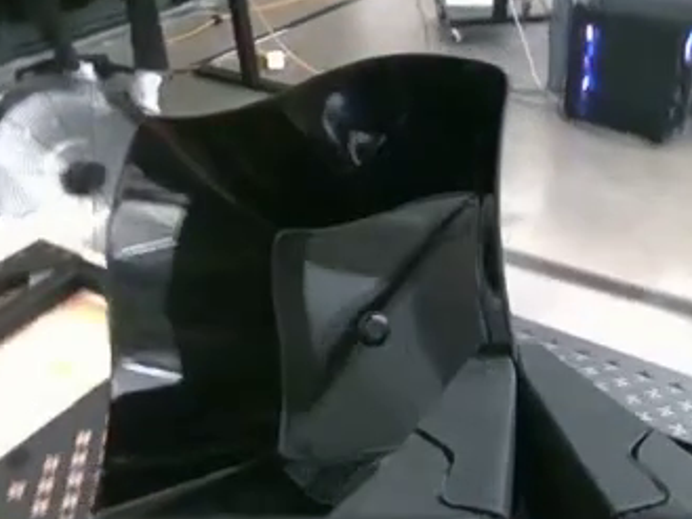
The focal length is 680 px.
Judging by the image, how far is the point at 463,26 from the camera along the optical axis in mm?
3576

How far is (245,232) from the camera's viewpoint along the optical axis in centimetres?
14.7

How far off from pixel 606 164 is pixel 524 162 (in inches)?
11.86

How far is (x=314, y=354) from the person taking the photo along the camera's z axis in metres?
0.137

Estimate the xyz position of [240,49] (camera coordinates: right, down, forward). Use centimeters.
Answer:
(-45.4, -94.2, 317.1)

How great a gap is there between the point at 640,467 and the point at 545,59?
3.460 meters

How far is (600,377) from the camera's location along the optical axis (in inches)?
12.35

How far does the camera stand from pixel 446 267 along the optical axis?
128 millimetres

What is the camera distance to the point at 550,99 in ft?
9.496

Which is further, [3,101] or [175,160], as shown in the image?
[3,101]

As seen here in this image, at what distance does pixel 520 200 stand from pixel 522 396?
2268mm

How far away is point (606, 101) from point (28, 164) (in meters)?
2.004

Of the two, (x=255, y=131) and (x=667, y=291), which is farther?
(x=667, y=291)

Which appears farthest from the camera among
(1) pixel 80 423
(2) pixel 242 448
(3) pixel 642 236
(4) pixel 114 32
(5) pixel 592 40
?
(4) pixel 114 32

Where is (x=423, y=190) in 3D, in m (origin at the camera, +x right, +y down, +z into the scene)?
(0.016, -0.014, 0.134)

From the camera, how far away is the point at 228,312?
14.6 centimetres

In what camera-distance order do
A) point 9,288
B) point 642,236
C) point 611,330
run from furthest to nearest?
point 642,236
point 611,330
point 9,288

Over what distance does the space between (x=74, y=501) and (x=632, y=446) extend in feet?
0.920

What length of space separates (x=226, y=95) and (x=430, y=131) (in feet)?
10.280

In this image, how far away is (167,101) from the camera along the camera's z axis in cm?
315.2

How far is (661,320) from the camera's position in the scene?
1696mm

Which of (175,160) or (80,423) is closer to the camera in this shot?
(175,160)

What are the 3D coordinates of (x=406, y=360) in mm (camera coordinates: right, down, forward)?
(12, 19, 128)
